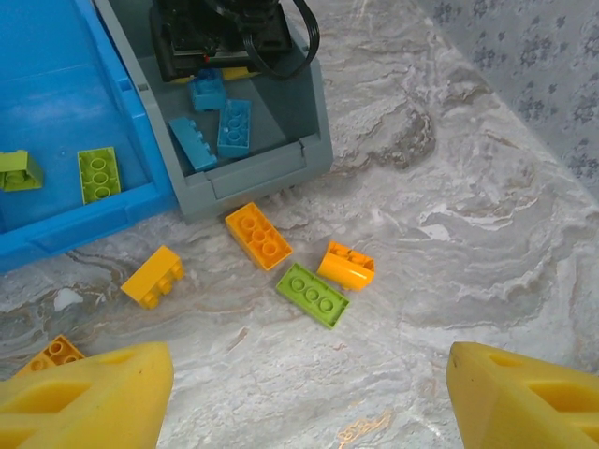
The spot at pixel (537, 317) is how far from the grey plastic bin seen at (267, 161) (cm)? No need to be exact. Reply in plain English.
Measured point to point, the grey plastic bin seen at (267, 161) and the spot at pixel (537, 317) are 32 centimetres apart.
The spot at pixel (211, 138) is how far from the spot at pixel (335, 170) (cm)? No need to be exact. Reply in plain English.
Measured point to point, the spot at pixel (335, 170) and the spot at pixel (211, 138) are 14 centimetres apart.
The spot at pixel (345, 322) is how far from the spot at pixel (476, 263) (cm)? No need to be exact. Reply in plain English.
Measured point to point, the spot at pixel (476, 263) and the spot at pixel (345, 322) are 16 centimetres apart.
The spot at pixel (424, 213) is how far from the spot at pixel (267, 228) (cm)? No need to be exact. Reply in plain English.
Measured point to point, the spot at pixel (267, 228) and the spot at pixel (424, 213) are 18 centimetres apart.
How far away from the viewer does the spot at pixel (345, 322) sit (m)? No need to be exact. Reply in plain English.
The spot at pixel (345, 322) has a depth from the camera of 0.34 metres.
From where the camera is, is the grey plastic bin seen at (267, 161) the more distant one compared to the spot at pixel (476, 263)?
No.
